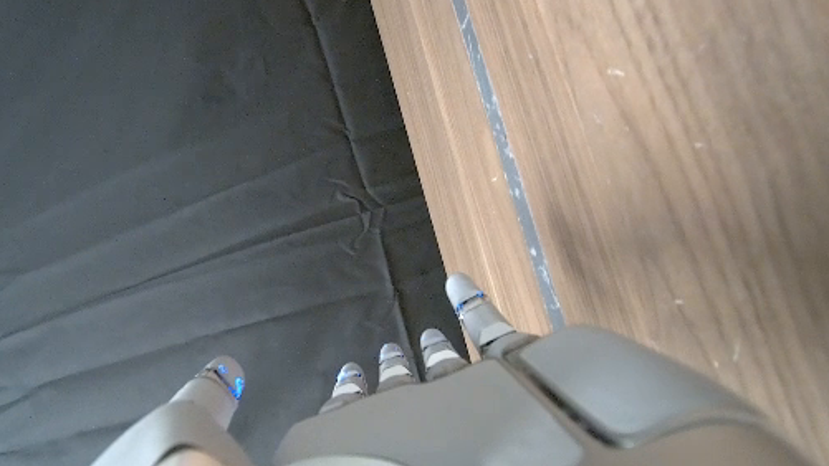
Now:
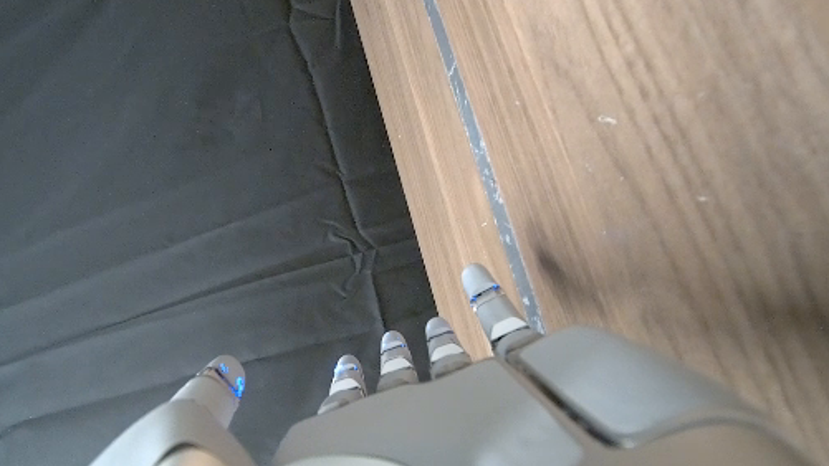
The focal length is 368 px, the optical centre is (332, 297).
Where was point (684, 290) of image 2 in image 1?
[677, 230]
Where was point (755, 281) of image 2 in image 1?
[739, 219]
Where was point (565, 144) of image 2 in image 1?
[575, 96]
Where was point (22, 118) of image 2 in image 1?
[21, 81]
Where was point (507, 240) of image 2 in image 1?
[516, 194]
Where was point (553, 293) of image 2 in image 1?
[560, 244]
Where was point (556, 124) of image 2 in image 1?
[567, 77]
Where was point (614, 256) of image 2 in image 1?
[617, 203]
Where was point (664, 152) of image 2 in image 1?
[666, 102]
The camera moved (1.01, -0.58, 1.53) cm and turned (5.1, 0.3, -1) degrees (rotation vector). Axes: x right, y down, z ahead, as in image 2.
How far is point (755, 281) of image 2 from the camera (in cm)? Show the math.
Match in image 1: (739, 219)
Lens distortion: small
Without the rotation = (739, 219) rotated by (-5.1, -0.3, 1) degrees = (730, 260)
Shift in x = 730 - 755 = -25 px
Pixels from centre = 730 - 332 = 398 px
Depth = (focal length * move right - pixels from centre * move ahead) / shift = (368 * 1.01 - 398 * 1.53) / (-25) = (371.68 - 608.94) / (-25) = -237.26 / (-25) = 9.5 cm
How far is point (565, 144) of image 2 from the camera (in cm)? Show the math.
Match in image 1: (575, 96)
Lens distortion: small, but non-square pixels can throw off triangulation
Estimated depth: about 15.6 cm
